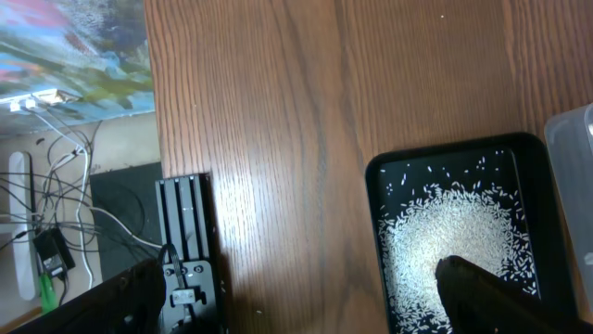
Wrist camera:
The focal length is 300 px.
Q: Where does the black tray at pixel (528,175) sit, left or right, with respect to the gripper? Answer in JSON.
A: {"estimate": "right"}
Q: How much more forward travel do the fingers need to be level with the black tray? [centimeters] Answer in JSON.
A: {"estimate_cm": 22.1}
